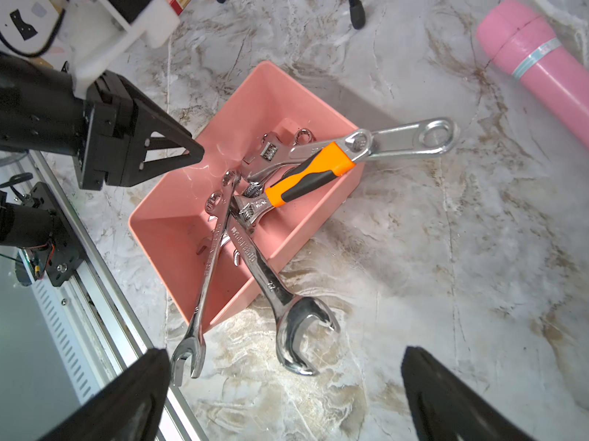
Input: Estimate depth: the spot at pixel x=264, y=340. Answer in metres. No need to be exact.
Output: Approx. 0.29 m.
Input: Estimate the true distance between the big open-ended wrench at x=268, y=284 and the slim wrench at x=207, y=275. Answer in metres. No need to be exact.
Output: Approx. 0.08 m.
Input: Depth reading at the big open-ended wrench at x=268, y=284 in metres? No need to be exact.
Output: Approx. 0.19 m.
Input: Are the camera and the slim wrench at x=207, y=275 separated by more than 0.4 m? (yes/no)
Output: No.
Input: depth of the orange-handled adjustable wrench at x=306, y=175
Answer in metres. No need to be exact.
Output: Approx. 0.23 m.
Input: which of the spot at pixel x=23, y=385 and the spot at pixel x=542, y=382 does the camera see from farther away
Output: The spot at pixel x=23, y=385.
